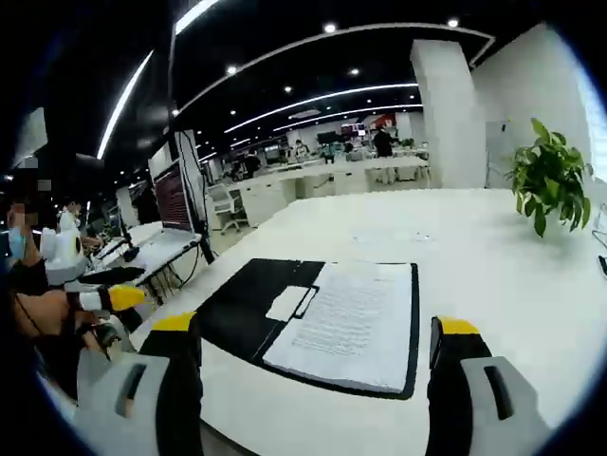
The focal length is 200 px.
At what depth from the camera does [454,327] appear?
0.08 metres

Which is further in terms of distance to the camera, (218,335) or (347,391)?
(218,335)

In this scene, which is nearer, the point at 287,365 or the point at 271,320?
the point at 287,365

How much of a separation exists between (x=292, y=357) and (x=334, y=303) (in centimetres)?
13.6

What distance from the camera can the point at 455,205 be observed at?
886mm

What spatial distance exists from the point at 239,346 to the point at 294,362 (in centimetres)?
10.1

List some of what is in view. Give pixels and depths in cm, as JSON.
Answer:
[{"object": "pages", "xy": [352, 323], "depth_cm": 31.0}, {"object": "folder", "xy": [238, 305], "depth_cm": 37.5}]

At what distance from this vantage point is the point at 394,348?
0.832ft

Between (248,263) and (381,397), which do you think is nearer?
(381,397)

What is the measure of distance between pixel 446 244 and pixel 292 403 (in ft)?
1.96

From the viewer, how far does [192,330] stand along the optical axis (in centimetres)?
8.2

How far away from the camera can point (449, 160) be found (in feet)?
6.73

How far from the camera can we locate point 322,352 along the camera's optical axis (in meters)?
0.26

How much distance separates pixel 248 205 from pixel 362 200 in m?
2.29

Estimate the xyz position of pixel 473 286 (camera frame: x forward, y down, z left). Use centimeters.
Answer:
(34.6, 12.5, -38.4)

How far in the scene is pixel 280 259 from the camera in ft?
1.73

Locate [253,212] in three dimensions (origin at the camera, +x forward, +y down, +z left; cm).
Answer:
(292.2, -31.5, 86.8)

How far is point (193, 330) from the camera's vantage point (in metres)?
0.08
